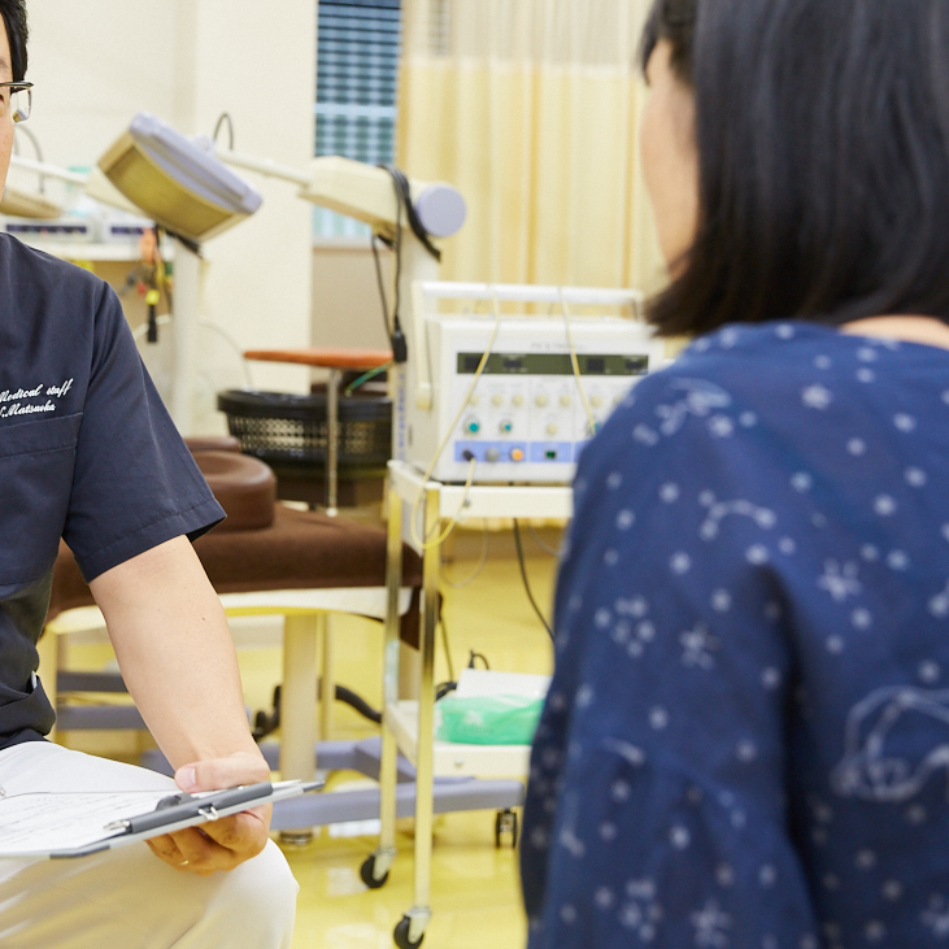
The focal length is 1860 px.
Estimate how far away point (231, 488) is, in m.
2.99
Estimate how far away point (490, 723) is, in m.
2.84
